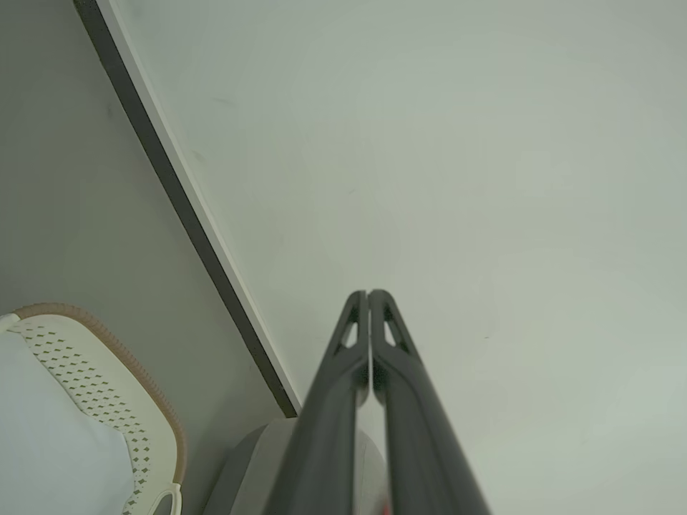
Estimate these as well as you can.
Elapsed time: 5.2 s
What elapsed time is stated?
5.2 seconds
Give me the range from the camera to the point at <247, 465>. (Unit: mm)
691 millimetres
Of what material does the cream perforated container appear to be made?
It appears to be made of plastic.
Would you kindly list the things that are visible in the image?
A gripper, a pale panel with a dark strip along its edge, a grey surface, a cream perforated container and a rounded grey object are visible.
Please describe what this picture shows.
A closed two-fingered gripper points toward a large, pale, plain surface, with a cream perforated basket-like container at the lower left and a rounded grey object partly hidden near the bottom.
